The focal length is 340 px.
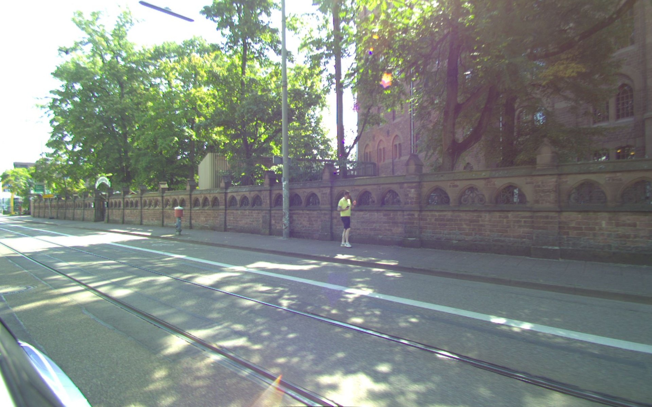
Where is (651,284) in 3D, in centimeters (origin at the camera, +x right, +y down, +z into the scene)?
(556, 135, 570)

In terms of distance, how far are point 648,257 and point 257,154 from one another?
1655 centimetres

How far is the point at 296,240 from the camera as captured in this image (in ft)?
42.8

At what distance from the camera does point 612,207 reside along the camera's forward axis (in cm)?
743

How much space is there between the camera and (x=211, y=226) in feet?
59.2

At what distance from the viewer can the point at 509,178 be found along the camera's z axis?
345 inches

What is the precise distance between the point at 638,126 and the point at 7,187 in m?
97.0

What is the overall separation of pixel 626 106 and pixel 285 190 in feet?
67.1

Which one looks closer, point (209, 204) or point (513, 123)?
point (513, 123)

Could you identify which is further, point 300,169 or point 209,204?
point 209,204

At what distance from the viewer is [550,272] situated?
6810 millimetres

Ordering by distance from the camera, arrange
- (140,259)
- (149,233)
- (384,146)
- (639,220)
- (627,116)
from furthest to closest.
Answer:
(384,146) → (627,116) → (149,233) → (140,259) → (639,220)

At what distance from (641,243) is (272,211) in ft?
38.8

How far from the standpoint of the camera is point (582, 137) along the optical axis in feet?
44.8

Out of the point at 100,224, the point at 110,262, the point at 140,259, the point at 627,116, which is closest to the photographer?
the point at 110,262

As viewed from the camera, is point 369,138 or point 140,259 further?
point 369,138

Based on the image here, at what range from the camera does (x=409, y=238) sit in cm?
1041

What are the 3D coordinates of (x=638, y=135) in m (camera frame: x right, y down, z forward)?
(17.61, -3.62, 18.79)

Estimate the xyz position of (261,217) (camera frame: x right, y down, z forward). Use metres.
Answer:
(-2.71, 0.68, 15.41)

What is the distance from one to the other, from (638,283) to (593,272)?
809mm

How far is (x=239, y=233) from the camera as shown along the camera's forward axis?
15922 mm

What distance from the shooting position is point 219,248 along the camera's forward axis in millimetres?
12399

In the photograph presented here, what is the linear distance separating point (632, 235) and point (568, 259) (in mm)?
1258
